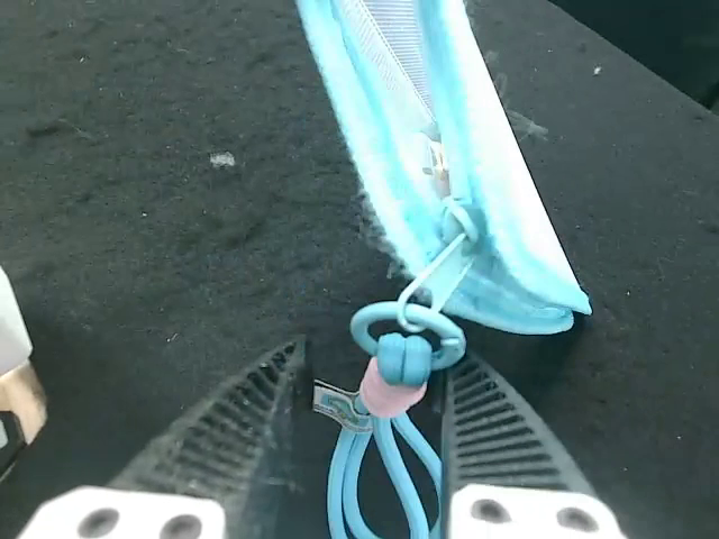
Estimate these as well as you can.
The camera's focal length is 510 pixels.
Input: Measure the straight-line distance from the surface at (499,438) to the surface at (246,471). Measure in millimetres. No need to be exact. Format: JSON
Output: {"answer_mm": 46}
Input: Measure the straight-line distance from the surface at (149,407) to the surface at (451,463). Measure in millimetres. No need to be exact. Format: JSON
Output: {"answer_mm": 148}
Input: Measure the straight-line distance from the surface at (236,279) to the surface at (147,181). Measure in millimetres. No need to be exact. Format: JSON
Output: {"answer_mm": 76}
